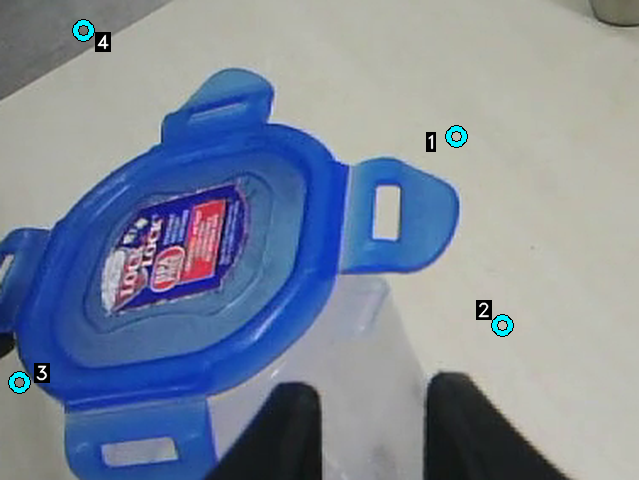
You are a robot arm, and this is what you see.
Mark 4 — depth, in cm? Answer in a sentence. The distance between the lens and mark 4 is 260.3 cm.
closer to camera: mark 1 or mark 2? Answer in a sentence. In the comparison between mark 1 and mark 2, the closer to the camera is mark 2.
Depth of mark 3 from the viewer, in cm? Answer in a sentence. The scene depth at mark 3 is 47.7 cm.
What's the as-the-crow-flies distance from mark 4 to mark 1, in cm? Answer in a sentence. The direct distance between mark 4 and mark 1 works out to 234.6 cm.
